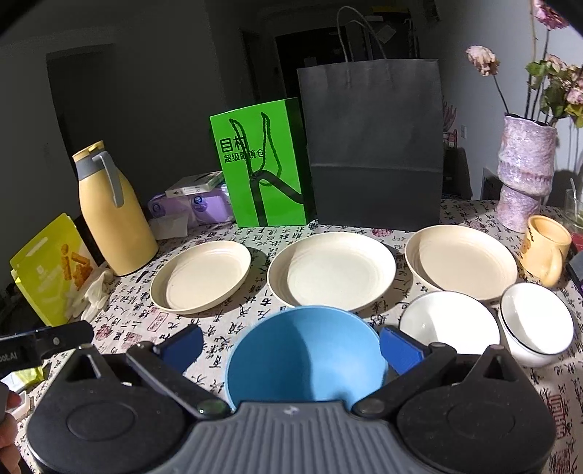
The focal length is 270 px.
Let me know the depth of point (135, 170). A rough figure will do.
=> I'd estimate 292 centimetres.
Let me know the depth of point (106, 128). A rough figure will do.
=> I'd estimate 251 centimetres.
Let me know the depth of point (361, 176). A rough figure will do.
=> I'd estimate 51 centimetres.
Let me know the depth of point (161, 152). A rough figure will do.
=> I'd estimate 280 centimetres.
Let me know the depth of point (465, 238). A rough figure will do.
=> I'd estimate 46 centimetres.
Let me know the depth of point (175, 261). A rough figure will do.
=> I'd estimate 55 centimetres.
